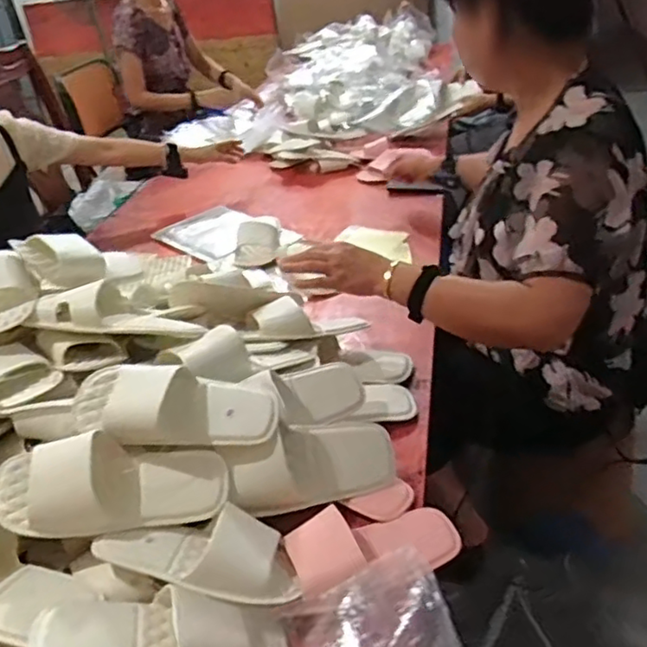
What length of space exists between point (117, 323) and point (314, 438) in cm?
29.8

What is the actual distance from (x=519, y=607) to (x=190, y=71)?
181.6cm

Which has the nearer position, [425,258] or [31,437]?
[31,437]

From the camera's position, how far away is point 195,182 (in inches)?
63.67

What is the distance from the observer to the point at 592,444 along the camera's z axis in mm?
1088

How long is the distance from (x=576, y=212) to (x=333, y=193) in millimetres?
860

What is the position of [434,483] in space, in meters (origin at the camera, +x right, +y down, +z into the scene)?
(0.204, 0.295, 1.155)

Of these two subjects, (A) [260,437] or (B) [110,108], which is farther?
(B) [110,108]

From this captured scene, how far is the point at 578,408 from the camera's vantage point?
3.210ft

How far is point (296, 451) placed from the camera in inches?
29.85

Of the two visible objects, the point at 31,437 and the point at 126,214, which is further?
the point at 126,214

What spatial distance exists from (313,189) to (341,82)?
1.632ft

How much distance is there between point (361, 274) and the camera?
33.80 inches

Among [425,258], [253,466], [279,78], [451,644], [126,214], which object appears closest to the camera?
[451,644]

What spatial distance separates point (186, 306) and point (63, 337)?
0.570 ft

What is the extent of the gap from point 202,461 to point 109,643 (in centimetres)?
20.2

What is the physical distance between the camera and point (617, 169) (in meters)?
0.77

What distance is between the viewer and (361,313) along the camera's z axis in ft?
3.64

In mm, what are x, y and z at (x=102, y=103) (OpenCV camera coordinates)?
(-728, -725, 2069)

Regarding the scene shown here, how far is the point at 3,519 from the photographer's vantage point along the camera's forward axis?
2.149 ft

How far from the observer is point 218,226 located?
4.864ft

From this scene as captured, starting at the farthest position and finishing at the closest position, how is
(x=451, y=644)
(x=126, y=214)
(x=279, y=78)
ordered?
(x=279, y=78) > (x=126, y=214) > (x=451, y=644)

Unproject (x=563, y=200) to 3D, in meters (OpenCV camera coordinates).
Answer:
(0.295, -0.151, 0.772)
